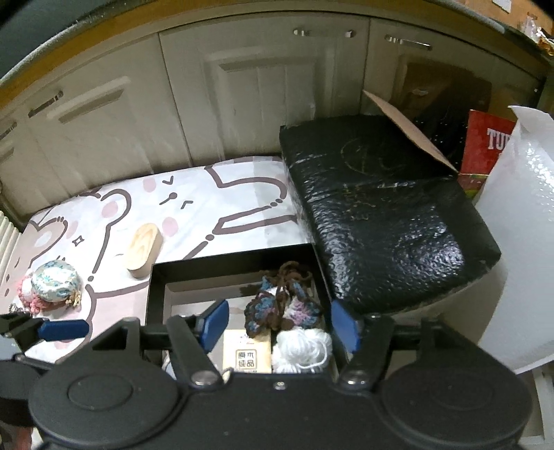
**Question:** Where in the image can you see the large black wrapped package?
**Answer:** x=381, y=207

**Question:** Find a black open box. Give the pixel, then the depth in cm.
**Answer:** x=152, y=287, 26.7 cm

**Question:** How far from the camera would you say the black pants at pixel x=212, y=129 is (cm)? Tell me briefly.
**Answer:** No black pants in view, so I can't say.

